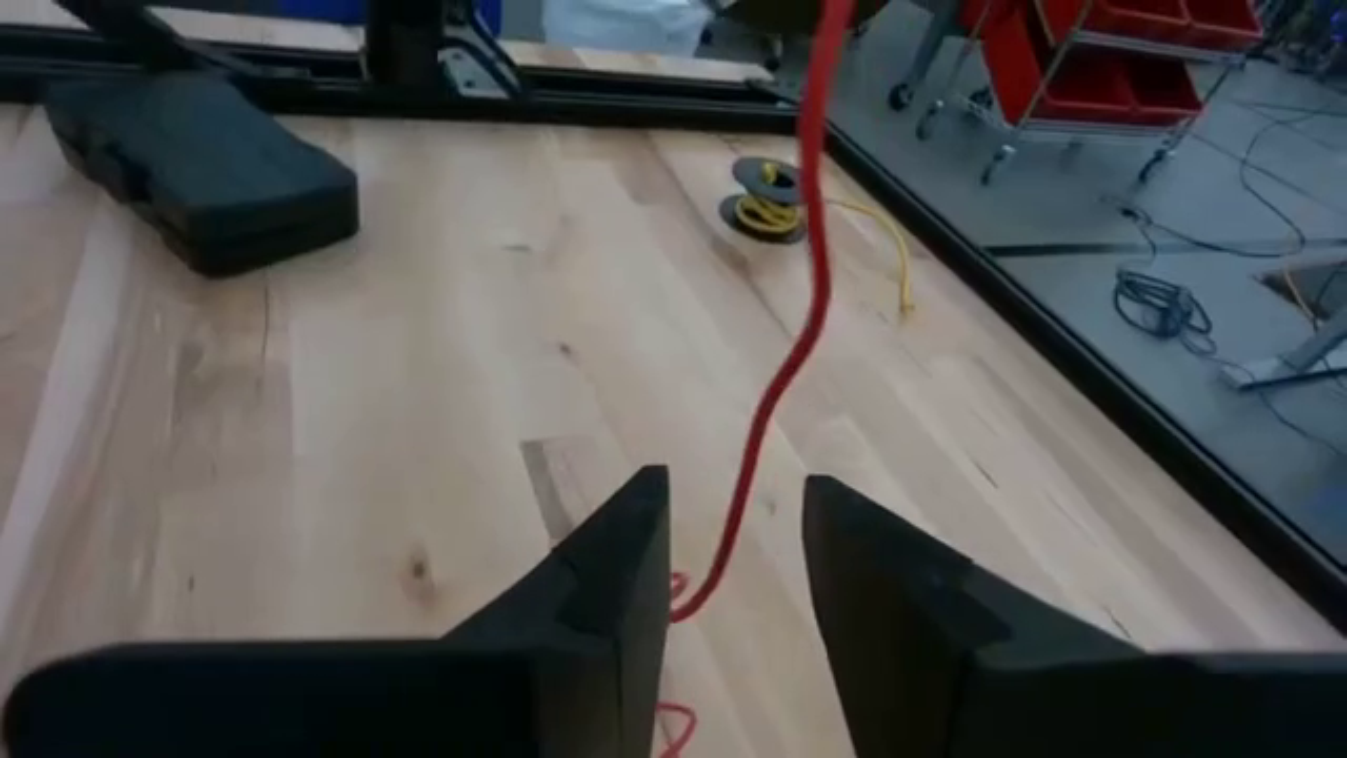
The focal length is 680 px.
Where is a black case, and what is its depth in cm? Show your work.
Pixel: (200, 142)
Edges: (74, 80), (314, 248)
Size in pixels = √((314 − 74)² + (248 − 80)²) = 293 px
Real size ≈ 16.5 cm
Distance from the camera = focal length × real size / size in pixels = 680 × 16.5 / 293 = 38.3 cm
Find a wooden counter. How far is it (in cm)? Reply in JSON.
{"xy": [419, 401], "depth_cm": 31.3}
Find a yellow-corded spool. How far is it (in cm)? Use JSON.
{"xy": [767, 207], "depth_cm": 48.7}
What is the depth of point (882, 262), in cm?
50.9
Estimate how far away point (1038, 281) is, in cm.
227.5
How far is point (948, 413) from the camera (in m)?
0.39
